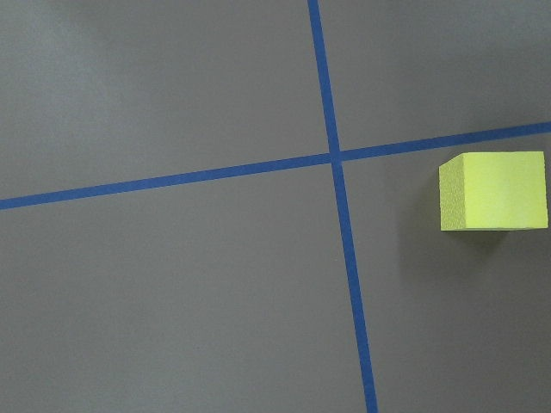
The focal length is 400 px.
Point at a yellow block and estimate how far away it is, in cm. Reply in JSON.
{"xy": [492, 192], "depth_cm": 30.9}
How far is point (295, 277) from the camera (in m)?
0.38
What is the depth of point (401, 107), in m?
0.38
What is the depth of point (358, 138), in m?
0.38
